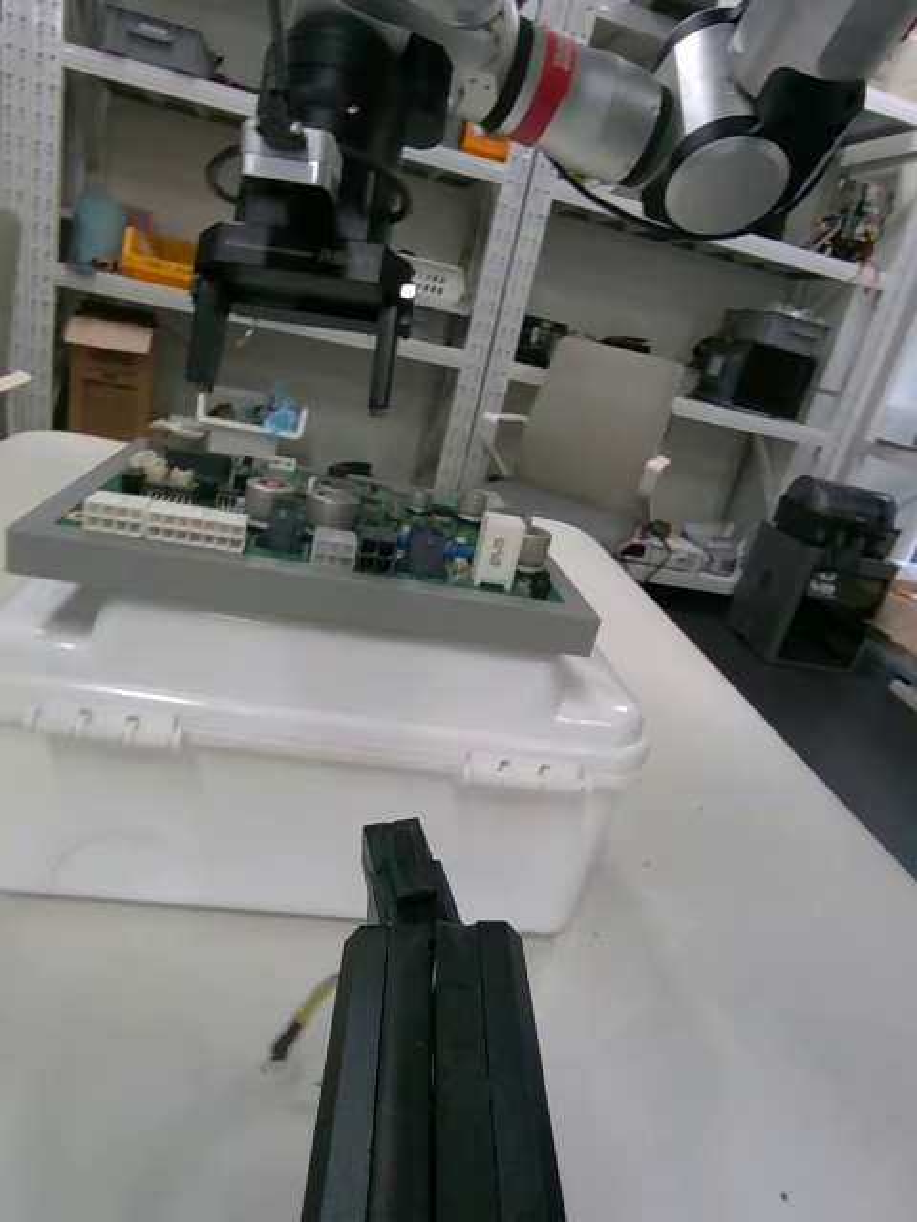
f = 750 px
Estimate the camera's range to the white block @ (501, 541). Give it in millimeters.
263mm.

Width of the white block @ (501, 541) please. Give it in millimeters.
15mm.

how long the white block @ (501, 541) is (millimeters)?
25mm.

